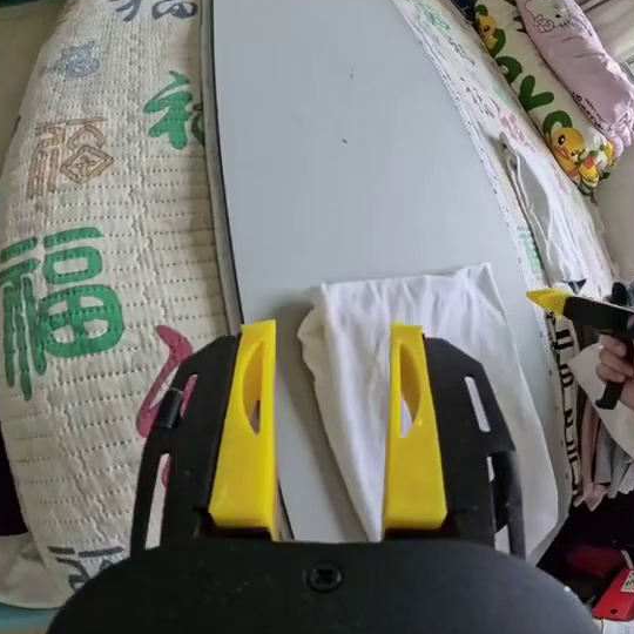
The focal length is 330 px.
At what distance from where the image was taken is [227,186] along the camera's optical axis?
0.22 metres

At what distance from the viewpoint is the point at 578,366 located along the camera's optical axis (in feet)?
1.46

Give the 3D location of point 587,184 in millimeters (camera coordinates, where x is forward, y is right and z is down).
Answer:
(1027, 1130, -560)

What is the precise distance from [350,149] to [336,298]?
164mm

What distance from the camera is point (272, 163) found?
0.807 feet

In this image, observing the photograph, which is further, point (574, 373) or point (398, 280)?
point (574, 373)

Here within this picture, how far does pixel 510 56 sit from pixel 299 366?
1405 millimetres

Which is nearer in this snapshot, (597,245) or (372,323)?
(372,323)

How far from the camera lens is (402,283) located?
0.905ft

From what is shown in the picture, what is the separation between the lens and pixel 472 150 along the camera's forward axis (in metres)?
0.46

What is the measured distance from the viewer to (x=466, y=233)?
36.4 cm

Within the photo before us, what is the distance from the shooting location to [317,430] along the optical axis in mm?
206

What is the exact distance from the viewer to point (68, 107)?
0.19 meters

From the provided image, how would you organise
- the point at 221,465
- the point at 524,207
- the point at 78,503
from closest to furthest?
1. the point at 221,465
2. the point at 78,503
3. the point at 524,207

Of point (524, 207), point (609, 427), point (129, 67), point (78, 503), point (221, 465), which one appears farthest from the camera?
point (524, 207)

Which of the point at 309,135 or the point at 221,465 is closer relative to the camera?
the point at 221,465

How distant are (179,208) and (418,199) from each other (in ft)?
0.79

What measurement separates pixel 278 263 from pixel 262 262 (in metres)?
0.01

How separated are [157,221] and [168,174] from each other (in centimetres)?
4.1

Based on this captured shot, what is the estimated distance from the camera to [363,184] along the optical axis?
292 millimetres

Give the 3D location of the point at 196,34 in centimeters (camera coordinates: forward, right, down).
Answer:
(26.2, -13.3, -30.1)

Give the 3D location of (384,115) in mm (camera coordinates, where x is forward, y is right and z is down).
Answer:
(348, 79, -243)

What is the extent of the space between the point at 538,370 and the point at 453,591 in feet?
1.49
